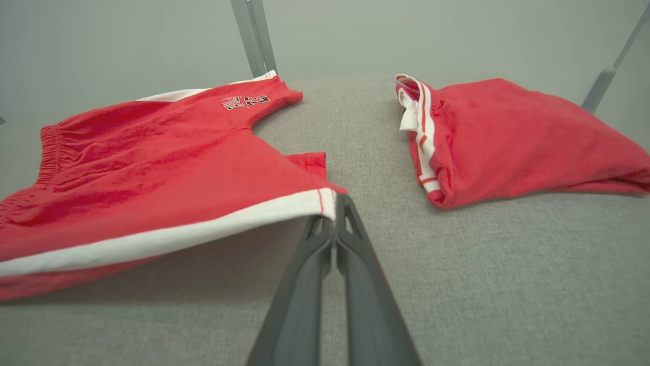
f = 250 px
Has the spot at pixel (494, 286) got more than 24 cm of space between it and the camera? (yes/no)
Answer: no
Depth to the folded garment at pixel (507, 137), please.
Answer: ~20.2 cm
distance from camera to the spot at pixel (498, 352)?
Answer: ~13.1 cm
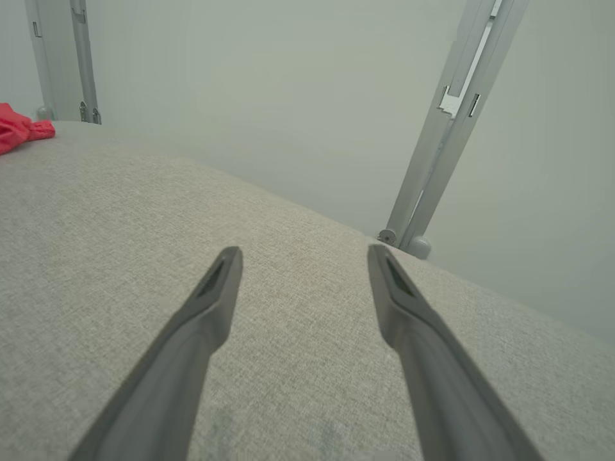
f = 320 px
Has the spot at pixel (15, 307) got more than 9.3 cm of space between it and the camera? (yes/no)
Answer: yes
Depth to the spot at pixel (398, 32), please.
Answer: ~45.0 cm
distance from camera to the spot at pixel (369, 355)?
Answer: ~18.3 cm
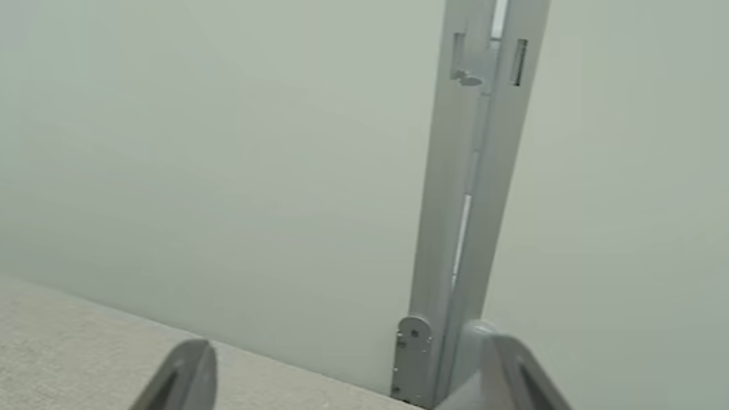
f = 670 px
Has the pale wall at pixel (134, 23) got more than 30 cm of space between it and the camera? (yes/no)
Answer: yes
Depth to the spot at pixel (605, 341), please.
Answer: ~55.3 cm
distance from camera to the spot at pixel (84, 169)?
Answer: ~67.0 cm
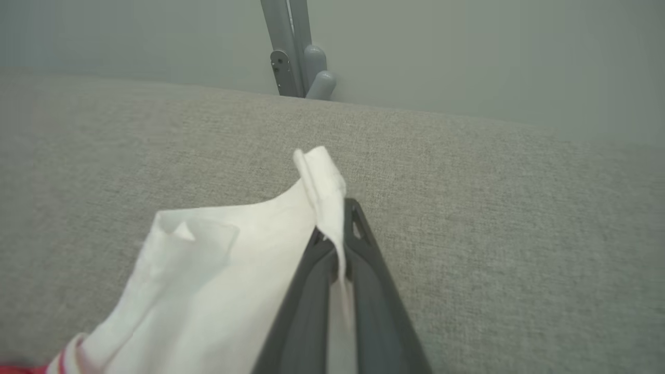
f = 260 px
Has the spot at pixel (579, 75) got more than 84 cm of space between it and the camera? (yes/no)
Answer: no
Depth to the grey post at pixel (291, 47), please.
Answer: ~42.7 cm
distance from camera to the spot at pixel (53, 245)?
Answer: ~12.2 cm
